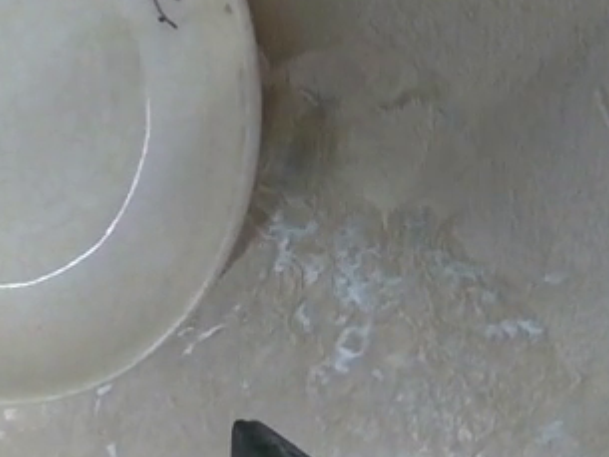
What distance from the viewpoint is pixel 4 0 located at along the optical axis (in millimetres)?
184

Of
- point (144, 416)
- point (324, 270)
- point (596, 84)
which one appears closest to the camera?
point (596, 84)

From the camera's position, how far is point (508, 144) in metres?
0.179

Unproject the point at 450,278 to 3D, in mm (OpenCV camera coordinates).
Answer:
(29, 10, 190)

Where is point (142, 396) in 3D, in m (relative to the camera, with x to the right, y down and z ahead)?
(-0.040, 0.042, 0.214)

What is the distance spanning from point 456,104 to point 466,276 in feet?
0.118

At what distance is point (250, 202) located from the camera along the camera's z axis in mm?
192

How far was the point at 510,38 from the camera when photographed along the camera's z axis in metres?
0.173

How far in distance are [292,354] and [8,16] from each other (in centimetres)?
10.0

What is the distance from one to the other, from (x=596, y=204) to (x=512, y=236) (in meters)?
0.016

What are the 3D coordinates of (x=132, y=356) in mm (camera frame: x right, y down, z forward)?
(-38, 29, 190)

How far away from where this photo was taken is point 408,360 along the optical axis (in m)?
0.198

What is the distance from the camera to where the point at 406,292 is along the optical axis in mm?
193

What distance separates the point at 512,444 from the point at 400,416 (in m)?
0.023

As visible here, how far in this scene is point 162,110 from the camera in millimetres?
186

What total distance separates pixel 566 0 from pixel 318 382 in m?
0.094

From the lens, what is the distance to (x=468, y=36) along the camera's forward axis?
174 mm

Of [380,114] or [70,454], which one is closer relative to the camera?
[380,114]

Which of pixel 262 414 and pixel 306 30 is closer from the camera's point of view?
pixel 306 30

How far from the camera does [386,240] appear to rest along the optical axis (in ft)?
0.623

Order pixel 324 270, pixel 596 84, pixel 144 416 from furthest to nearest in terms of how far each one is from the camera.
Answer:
pixel 144 416
pixel 324 270
pixel 596 84

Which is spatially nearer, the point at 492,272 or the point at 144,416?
the point at 492,272
